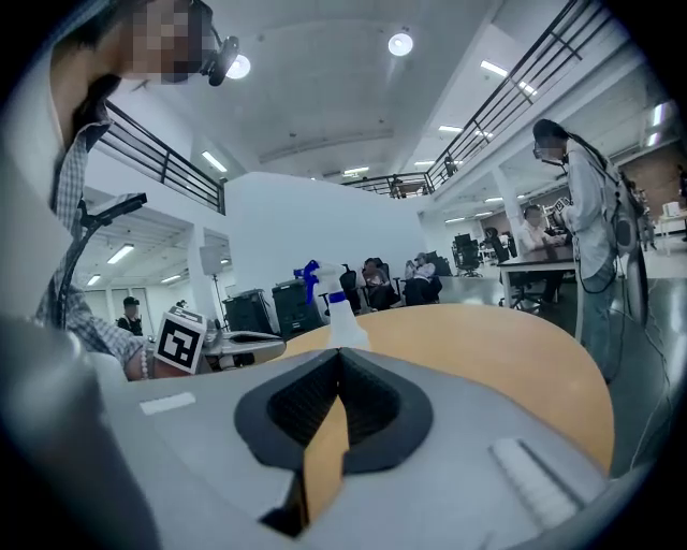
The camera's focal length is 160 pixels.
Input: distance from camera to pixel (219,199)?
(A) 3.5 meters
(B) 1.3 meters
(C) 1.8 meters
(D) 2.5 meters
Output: (D) 2.5 meters
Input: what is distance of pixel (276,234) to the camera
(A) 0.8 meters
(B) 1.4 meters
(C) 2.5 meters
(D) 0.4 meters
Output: (C) 2.5 meters
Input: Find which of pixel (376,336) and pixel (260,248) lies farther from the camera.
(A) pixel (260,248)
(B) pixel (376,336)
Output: (A) pixel (260,248)
